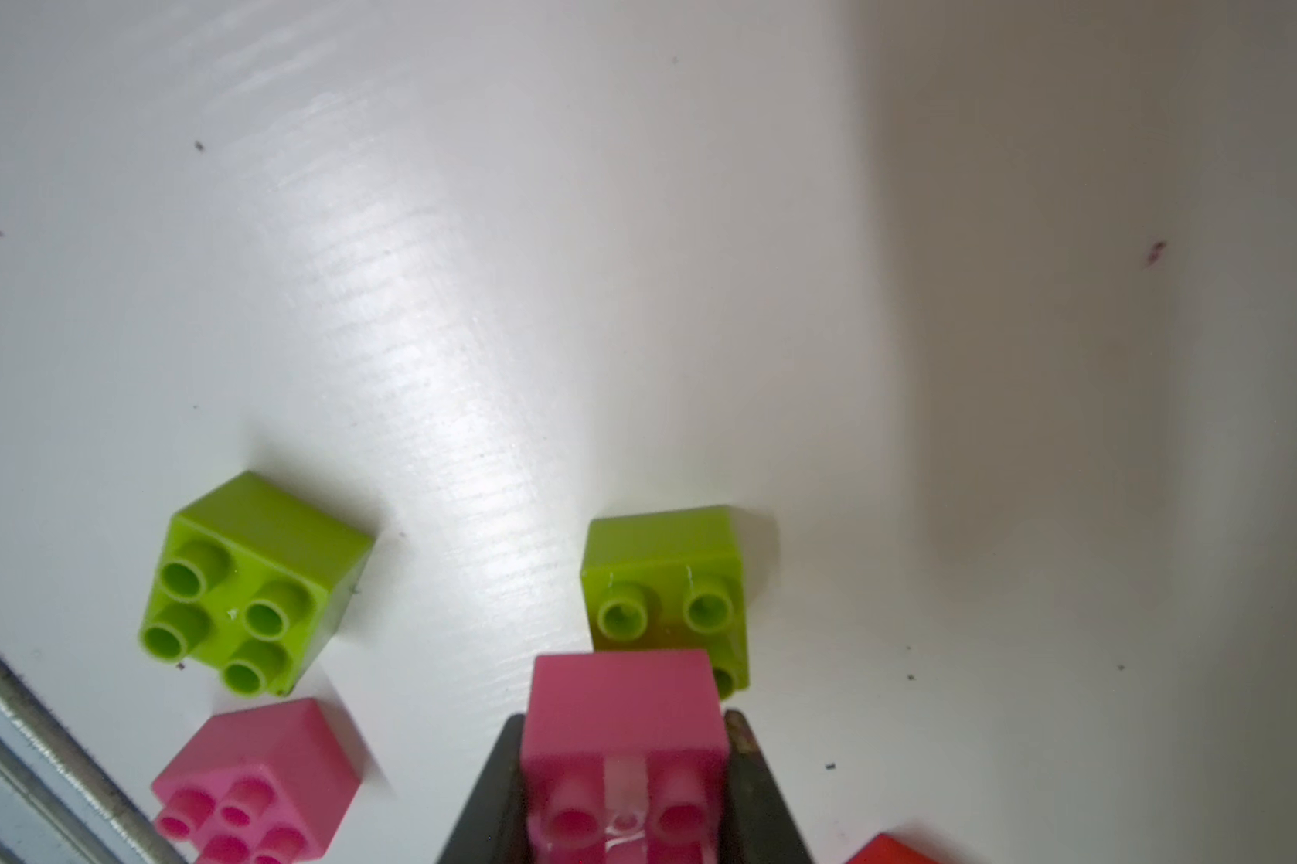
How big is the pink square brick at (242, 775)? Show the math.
True size: about 4.1 cm
Opposite edges: (211, 719), (292, 863)
Size in pixels = sqrt((292 - 211)^2 + (863 - 719)^2) = 165 px
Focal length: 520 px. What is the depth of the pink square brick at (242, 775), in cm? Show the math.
Depth = focal length * true size / size in pixels = 520 * 4.1 / 165 = 12.9 cm
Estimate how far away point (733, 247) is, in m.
0.10
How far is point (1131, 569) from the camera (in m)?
0.13
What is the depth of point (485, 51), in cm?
8.9
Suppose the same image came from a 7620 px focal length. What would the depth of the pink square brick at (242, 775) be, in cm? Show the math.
Depth = focal length * true size / size in pixels = 7620 * 4.1 / 165 = 189.3 cm
